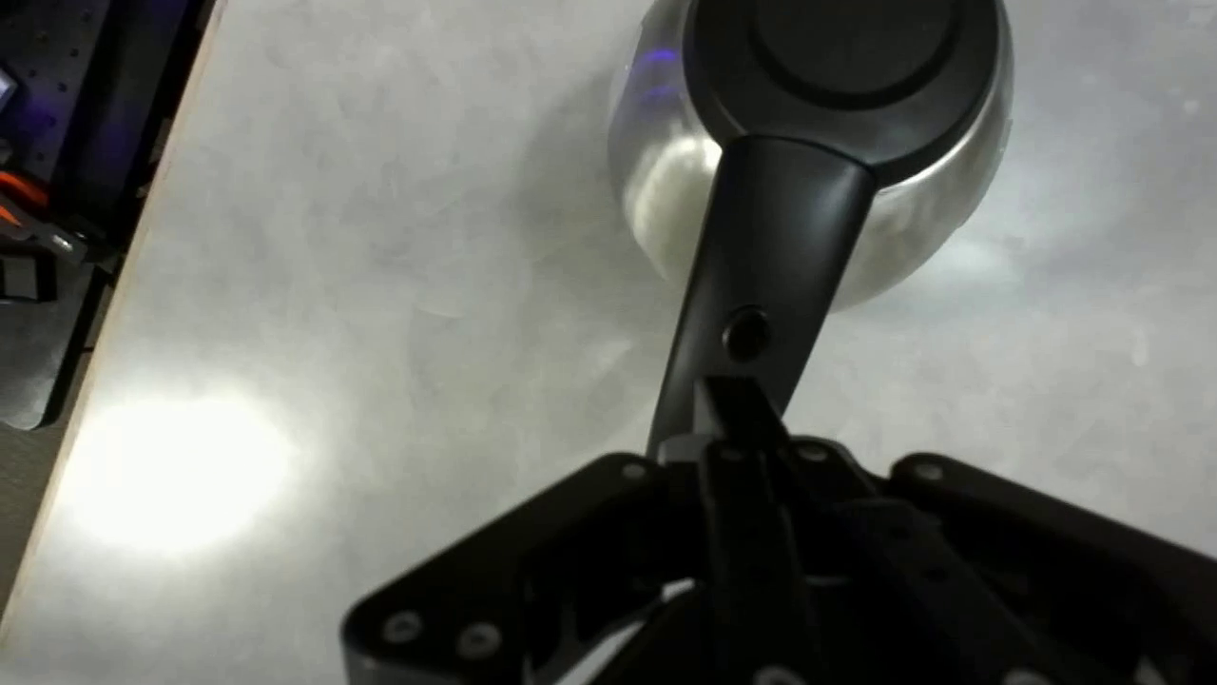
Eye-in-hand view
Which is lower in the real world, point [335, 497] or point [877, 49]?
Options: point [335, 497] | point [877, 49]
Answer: point [335, 497]
